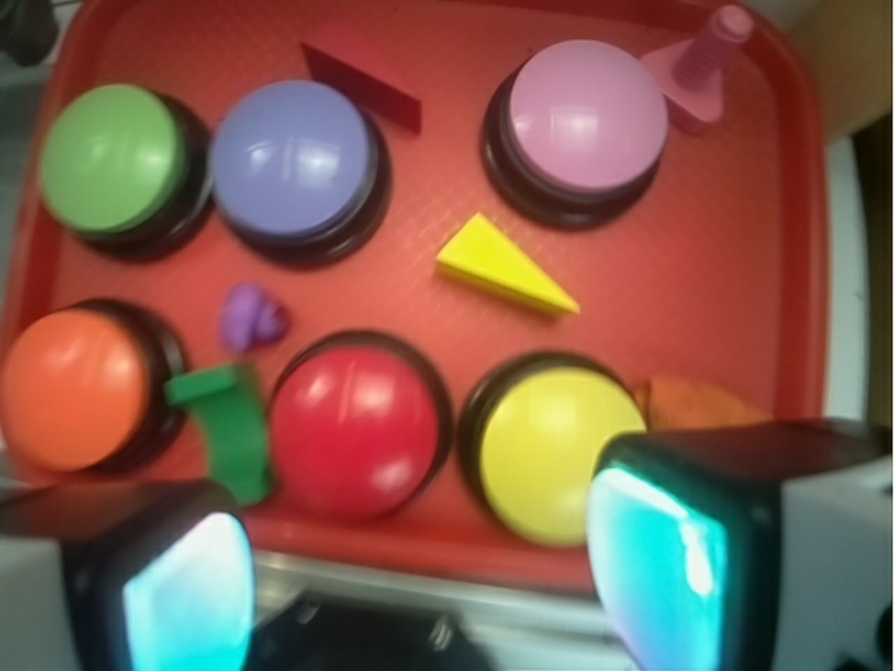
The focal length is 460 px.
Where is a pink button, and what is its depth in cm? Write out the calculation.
Location: (587, 115)
Edges: (517, 75), (655, 163)
Size in the image = sqrt((655 - 517)^2 + (163 - 75)^2) = 164 px
Physical size: about 7.2 cm
Depth = focal length * physical size / size in the image = 460 * 7.2 / 164 = 20.2 cm
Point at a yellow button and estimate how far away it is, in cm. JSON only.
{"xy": [559, 455], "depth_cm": 18.3}
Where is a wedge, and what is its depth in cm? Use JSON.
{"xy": [503, 266], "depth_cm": 19.8}
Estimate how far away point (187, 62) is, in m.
0.234
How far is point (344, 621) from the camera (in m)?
0.196
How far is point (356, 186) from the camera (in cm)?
19.9
